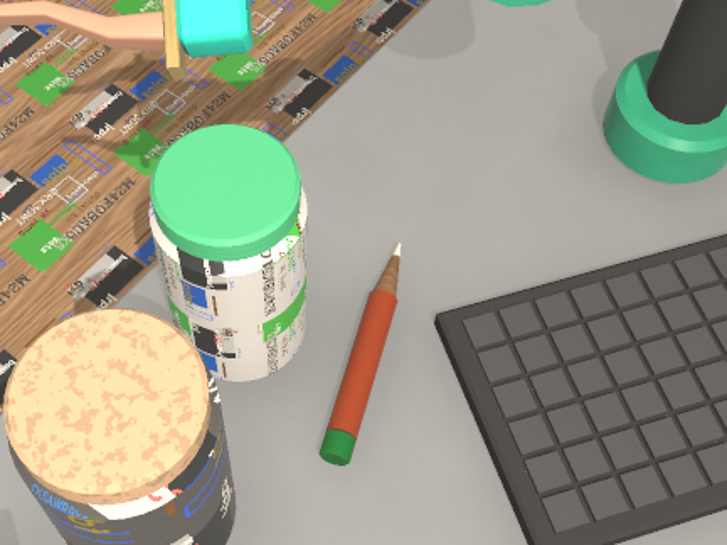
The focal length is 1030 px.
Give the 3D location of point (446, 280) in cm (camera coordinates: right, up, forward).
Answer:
(4.3, -0.4, 53.6)

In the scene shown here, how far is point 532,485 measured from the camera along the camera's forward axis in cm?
46.6

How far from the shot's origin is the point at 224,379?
19.36 inches

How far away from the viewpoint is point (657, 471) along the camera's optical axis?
1.551 ft

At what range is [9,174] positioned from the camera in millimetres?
1426

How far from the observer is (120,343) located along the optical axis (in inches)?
14.27

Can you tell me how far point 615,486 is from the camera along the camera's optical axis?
46.5 cm

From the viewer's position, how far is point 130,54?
1.553 m

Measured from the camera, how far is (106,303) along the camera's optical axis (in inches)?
52.23

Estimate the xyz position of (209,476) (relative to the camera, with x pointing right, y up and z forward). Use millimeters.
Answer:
(-57, -76, 374)

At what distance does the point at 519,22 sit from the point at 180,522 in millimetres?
389

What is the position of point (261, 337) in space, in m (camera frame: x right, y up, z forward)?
(-0.046, -0.029, 0.459)

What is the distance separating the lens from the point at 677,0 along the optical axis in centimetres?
64.9
